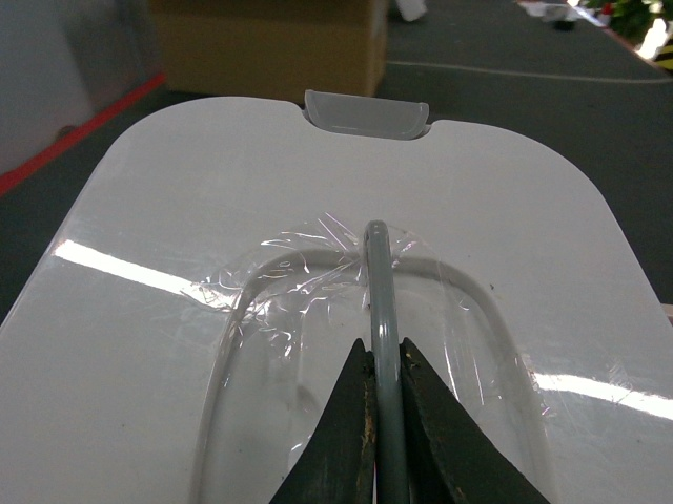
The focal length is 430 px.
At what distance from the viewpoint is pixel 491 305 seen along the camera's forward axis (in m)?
0.146

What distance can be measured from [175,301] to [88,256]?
39 mm

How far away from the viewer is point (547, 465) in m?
0.113

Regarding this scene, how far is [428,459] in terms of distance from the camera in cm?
6.6

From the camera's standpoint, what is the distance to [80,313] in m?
0.134

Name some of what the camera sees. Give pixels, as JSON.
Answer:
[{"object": "grey latch", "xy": [368, 113]}]

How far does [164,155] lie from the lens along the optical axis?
0.605 ft

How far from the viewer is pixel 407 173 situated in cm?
18.7

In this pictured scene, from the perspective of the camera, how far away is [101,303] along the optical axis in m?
0.136

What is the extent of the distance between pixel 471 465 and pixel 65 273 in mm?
140

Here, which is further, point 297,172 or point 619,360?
point 297,172

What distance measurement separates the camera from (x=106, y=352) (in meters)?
0.126

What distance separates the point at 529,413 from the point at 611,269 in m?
0.076

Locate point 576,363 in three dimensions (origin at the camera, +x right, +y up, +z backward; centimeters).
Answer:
(7.4, -3.2, -13.3)

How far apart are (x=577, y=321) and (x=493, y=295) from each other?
0.030 m

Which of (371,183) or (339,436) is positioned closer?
(339,436)

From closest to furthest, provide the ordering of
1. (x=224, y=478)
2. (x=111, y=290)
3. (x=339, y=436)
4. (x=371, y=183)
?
(x=339, y=436) < (x=224, y=478) < (x=111, y=290) < (x=371, y=183)

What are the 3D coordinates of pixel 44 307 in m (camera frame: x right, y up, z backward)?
(-0.094, -0.014, -0.134)
